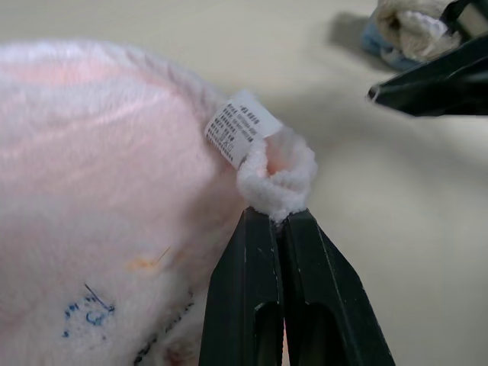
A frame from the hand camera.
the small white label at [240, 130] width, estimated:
2.3cm
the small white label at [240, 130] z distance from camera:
10.8cm
